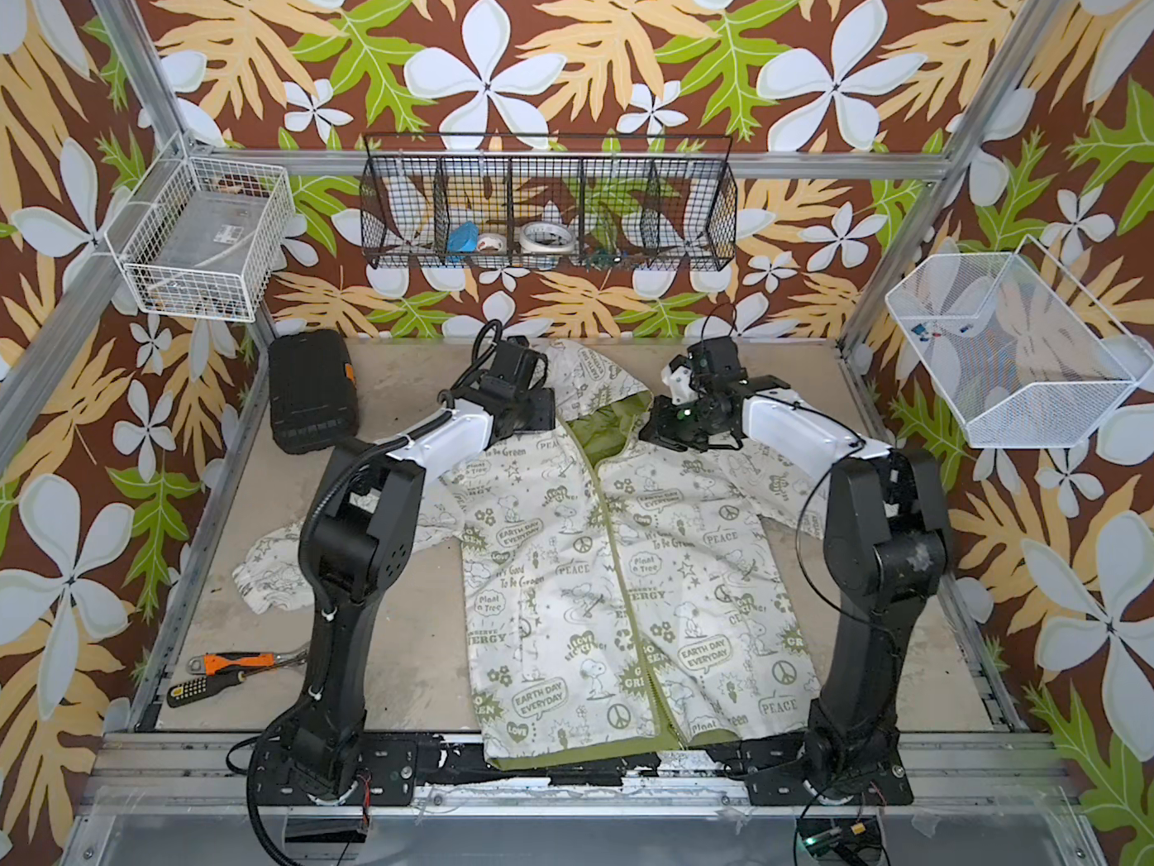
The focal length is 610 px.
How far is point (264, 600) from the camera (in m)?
0.882
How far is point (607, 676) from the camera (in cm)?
83.0
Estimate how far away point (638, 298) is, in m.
1.192
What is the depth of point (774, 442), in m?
0.685
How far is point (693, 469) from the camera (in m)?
1.025
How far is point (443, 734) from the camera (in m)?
0.786
